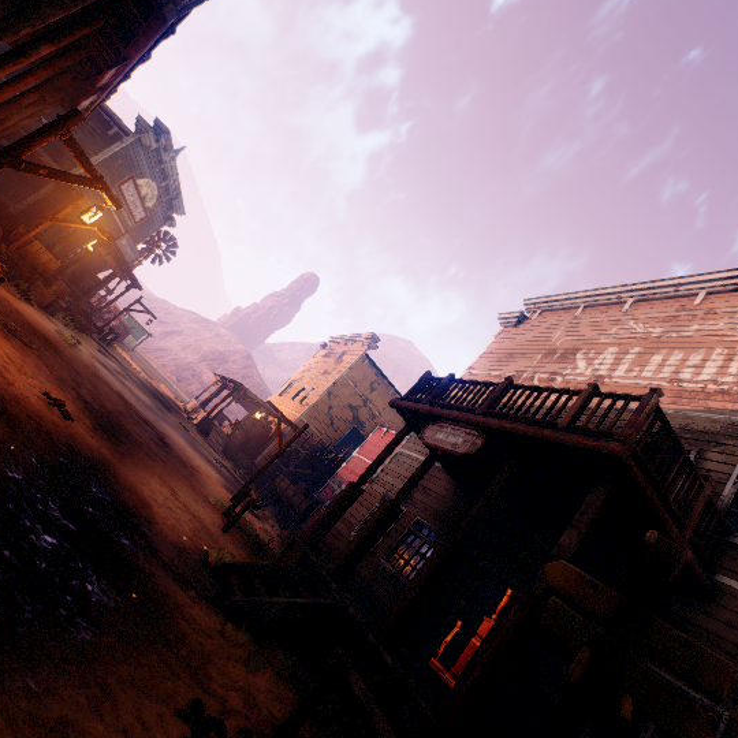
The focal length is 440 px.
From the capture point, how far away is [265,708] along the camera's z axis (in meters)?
4.46

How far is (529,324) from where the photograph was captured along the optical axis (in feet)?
53.8

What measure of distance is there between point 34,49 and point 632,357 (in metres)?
13.6

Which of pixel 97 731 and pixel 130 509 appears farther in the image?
pixel 130 509

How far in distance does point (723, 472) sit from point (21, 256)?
18.4 metres

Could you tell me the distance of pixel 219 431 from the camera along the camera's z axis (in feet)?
87.0

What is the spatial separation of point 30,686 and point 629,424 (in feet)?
21.0

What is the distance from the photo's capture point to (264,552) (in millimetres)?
11468

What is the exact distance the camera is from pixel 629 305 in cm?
1316

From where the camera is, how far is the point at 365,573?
469 inches

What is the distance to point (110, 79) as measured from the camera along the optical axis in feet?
26.4

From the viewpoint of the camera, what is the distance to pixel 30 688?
2.49 m

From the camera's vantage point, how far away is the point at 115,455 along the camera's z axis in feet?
25.2

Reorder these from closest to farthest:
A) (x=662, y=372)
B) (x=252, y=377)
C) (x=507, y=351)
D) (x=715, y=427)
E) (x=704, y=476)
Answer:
(x=704, y=476) < (x=715, y=427) < (x=662, y=372) < (x=507, y=351) < (x=252, y=377)

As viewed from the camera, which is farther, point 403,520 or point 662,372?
point 403,520

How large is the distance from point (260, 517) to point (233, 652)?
490 inches

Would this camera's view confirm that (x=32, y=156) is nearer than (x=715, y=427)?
No

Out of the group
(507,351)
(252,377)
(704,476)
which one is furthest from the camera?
(252,377)

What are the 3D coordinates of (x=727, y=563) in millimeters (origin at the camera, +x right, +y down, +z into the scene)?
(5532, 2995, 6742)

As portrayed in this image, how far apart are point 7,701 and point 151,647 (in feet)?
5.34

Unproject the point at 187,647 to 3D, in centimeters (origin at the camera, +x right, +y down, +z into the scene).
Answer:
(-171, 263, 426)

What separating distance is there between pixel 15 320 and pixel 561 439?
12004 millimetres

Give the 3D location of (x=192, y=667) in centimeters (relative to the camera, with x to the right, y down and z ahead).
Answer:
(-159, 268, 404)
